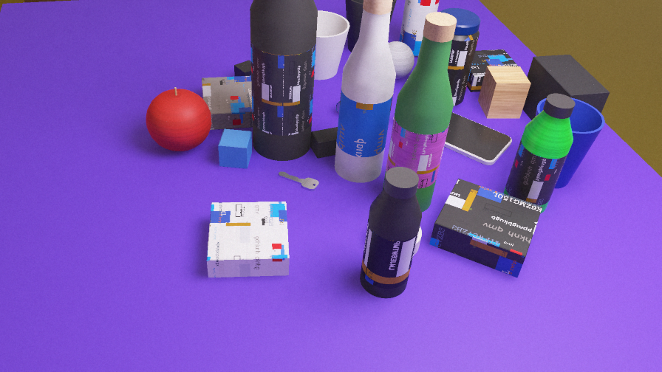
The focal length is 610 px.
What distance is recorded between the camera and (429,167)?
67.4 cm

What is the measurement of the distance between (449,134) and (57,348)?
0.540 m

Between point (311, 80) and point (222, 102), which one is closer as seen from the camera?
point (311, 80)

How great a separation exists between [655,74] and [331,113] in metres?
1.910

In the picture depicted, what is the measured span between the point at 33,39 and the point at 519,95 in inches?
29.66

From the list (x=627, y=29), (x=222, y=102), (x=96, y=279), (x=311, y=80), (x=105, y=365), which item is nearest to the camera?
(x=105, y=365)

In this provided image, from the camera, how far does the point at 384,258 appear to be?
582 millimetres

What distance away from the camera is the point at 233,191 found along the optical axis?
727 mm

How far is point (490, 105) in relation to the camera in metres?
0.869

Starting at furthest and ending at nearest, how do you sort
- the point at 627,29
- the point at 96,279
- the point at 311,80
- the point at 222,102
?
the point at 627,29, the point at 222,102, the point at 311,80, the point at 96,279

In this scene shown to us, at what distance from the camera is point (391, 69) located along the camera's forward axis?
2.202ft

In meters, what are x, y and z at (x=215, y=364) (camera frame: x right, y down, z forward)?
(-0.104, 0.160, 0.549)

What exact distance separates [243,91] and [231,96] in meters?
0.021

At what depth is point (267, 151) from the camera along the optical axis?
0.772m

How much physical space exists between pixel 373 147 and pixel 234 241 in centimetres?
20.5

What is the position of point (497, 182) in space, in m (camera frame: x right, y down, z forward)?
(0.211, -0.004, 0.772)

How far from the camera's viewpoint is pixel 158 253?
0.645m

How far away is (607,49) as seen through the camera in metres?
2.434

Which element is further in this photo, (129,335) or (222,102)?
(222,102)

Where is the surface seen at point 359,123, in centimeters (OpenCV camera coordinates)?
(3.2, -7.1, 69.8)

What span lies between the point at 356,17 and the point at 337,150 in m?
0.300

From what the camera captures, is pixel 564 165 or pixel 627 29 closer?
pixel 564 165

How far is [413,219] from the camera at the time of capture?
1.830ft
